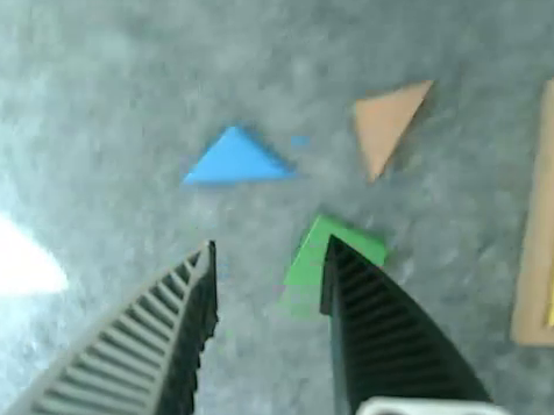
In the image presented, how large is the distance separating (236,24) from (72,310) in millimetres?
145

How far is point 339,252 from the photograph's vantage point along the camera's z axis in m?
0.123

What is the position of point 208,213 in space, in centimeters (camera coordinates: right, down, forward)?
(-2.9, 0.3, 22.7)

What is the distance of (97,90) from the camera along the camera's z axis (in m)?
0.214

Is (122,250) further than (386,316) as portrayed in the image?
Yes

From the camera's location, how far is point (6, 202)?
0.225 metres

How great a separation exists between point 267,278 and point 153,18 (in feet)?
0.394

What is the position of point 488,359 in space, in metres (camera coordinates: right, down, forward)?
(0.098, 0.071, 0.253)

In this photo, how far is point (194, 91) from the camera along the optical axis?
0.703ft

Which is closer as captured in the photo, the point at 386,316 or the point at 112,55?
the point at 386,316

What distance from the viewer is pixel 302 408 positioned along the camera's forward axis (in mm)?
259

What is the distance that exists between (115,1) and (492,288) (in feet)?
0.666

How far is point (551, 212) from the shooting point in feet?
0.743

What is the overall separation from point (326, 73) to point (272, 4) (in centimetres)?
3.5

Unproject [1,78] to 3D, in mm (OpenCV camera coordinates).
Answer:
(-113, -53, 213)

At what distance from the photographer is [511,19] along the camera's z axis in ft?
0.696

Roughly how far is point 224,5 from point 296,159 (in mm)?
69

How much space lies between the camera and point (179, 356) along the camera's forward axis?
9.3 cm

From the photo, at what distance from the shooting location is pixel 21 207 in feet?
0.739

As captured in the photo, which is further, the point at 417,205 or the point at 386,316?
the point at 417,205
